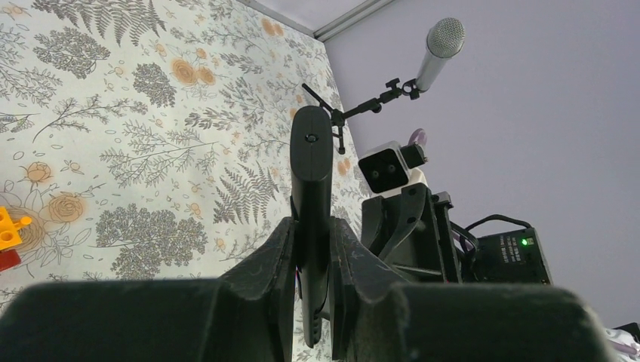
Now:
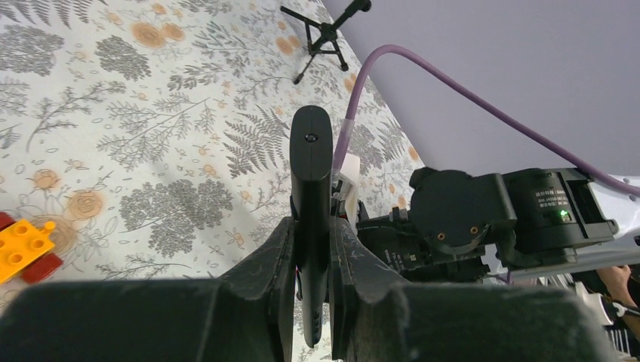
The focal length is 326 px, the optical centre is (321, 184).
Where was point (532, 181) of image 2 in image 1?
moved
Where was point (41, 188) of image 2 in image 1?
[30, 179]
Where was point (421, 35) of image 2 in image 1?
hidden
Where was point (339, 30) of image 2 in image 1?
[346, 119]
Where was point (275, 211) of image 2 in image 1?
hidden
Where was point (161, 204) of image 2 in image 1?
[139, 228]
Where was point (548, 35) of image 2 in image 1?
[517, 180]
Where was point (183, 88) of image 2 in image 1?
[198, 127]
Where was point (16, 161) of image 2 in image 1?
[19, 147]
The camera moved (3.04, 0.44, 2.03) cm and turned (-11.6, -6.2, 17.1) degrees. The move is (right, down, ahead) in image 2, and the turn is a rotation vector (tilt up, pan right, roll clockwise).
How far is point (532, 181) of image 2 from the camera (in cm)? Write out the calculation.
Same point in image 1: it moved, so can't triangulate
Estimated depth ≈ 27.4 cm
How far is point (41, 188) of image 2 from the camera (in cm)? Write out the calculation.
Same point in image 1: (30, 179)
Lens distortion: small
Corrected for the turn = (30, 179) rotated by (11.6, 6.2, -17.1) degrees = (89, 191)
Disparity in x = 89 - 41 = 48 px
Pixels from centre = 89 - 321 = -232 px
Depth = (focal length * move right - pixels from centre * move ahead) / disparity = (326 * 3.04 - (-232) * 2.03) / 48 = (991.04 - (-470.96)) / 48 = 1462 / 48 = 30.5 cm
